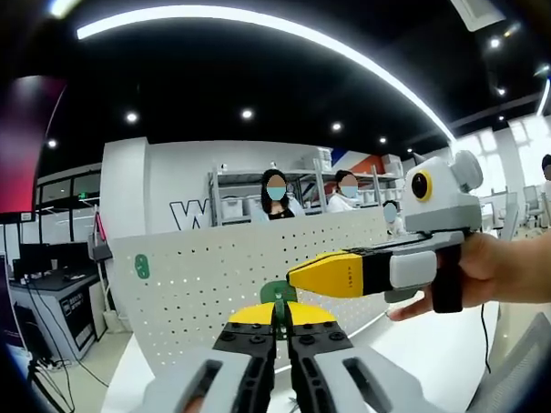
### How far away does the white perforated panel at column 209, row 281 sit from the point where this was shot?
Approximately 0.32 meters.

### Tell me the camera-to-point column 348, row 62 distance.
I'd say 1.91 meters.

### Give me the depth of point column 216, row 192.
I'd say 2.10 meters.

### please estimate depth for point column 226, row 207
About 2.23 meters.

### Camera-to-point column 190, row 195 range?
The camera is 2.58 meters from point column 190, row 195.

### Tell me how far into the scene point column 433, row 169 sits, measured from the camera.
The depth is 0.12 meters.

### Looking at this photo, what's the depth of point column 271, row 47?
Depth: 1.68 meters.

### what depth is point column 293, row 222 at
Maybe 0.41 meters.

